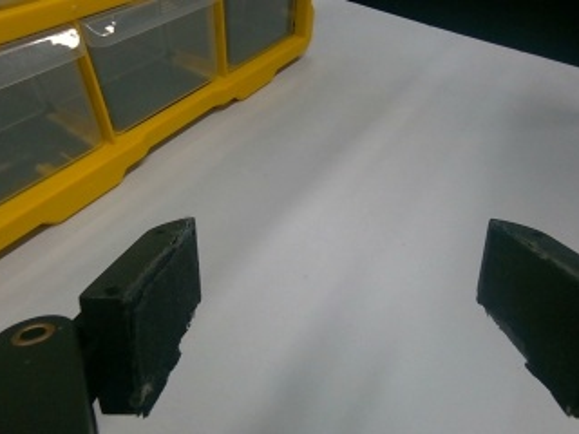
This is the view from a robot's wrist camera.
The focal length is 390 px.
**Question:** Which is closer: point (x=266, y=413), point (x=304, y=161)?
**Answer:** Point (x=266, y=413)

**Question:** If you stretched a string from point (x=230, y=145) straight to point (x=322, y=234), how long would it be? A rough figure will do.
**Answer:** 12 cm

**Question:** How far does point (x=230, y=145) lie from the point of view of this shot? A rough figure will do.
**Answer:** 33 cm

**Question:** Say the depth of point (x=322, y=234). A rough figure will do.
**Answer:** 27 cm

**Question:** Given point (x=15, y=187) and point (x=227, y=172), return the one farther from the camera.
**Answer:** Point (x=227, y=172)

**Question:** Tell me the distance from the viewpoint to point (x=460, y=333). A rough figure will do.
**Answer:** 22 cm

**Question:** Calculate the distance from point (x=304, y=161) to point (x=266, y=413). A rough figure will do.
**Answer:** 19 cm

